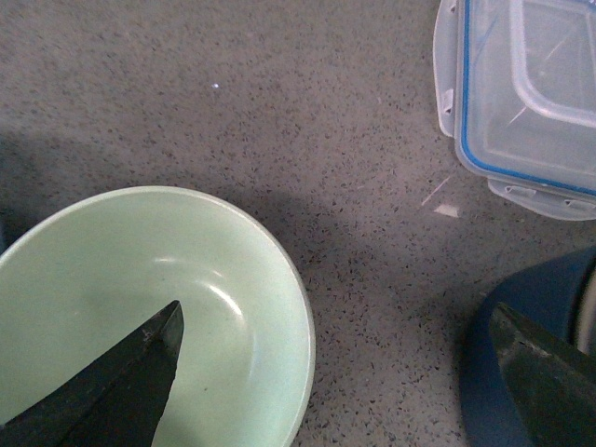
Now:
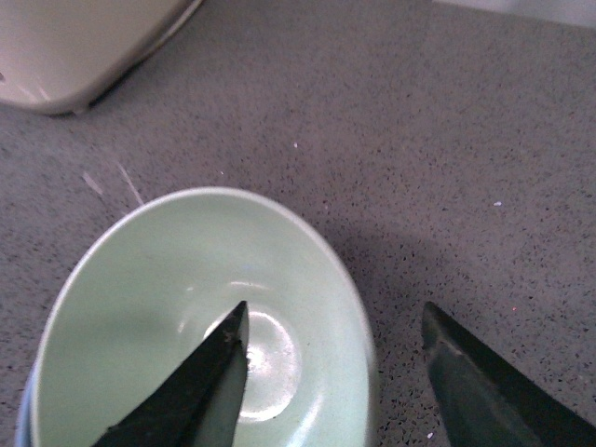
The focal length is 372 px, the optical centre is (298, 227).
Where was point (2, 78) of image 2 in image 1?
out of view
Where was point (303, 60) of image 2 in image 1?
out of view
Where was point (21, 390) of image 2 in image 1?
out of view
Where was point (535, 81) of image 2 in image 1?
out of view
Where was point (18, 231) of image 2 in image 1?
out of view
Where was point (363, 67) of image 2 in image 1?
out of view
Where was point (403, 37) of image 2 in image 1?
out of view
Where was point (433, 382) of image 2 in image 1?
on the gripper
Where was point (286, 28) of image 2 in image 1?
out of view
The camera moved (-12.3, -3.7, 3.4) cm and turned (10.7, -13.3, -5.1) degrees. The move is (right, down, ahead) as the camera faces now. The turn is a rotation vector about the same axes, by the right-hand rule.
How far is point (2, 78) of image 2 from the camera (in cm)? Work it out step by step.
Same point in image 1: out of view, so can't triangulate
Depth by eye ≈ 26.2 cm
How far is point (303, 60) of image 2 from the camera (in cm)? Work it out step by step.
Same point in image 1: out of view, so can't triangulate
Depth by eye ≈ 32.4 cm
